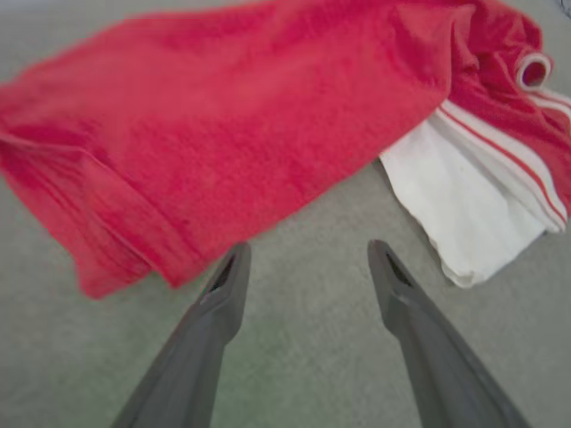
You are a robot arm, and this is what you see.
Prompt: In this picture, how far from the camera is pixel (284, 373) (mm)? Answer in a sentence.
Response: It's 135 millimetres away.

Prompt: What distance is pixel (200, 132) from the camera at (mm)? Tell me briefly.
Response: About 165 millimetres from the camera.

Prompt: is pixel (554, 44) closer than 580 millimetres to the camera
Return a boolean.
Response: True

